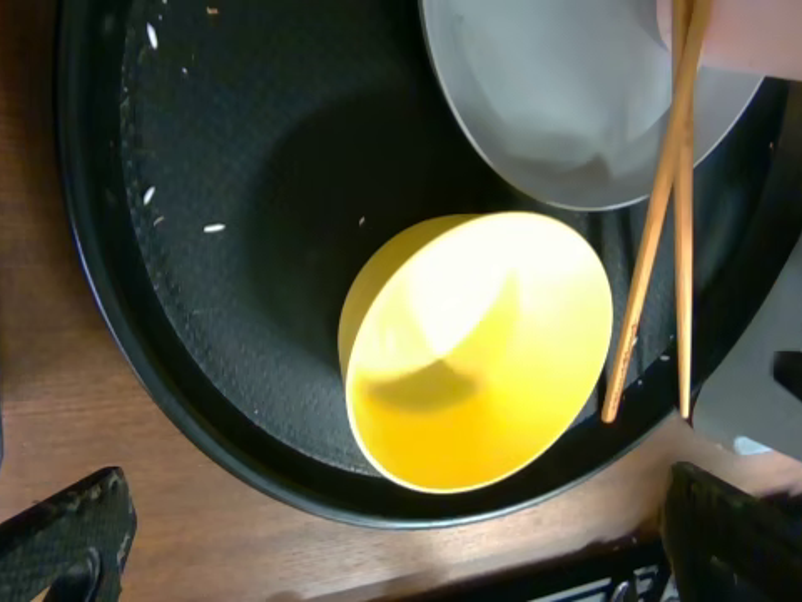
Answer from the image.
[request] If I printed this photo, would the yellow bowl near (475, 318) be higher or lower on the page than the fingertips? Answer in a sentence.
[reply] In the photo, the yellow bowl near (475, 318) appears higher than the fingertips.
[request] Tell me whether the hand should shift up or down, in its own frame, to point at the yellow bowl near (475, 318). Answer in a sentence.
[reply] In the end effector's frame, pointing straight at the yellow bowl near (475, 318) requires the gripper to move down.
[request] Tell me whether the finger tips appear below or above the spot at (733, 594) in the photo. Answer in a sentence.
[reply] The finger tips appear above the spot at (733, 594) in the photo.
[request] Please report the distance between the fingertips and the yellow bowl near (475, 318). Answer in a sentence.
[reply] Distance from the claw tips to the yellow bowl near (475, 318) is estimated at 16.7 centimetres.
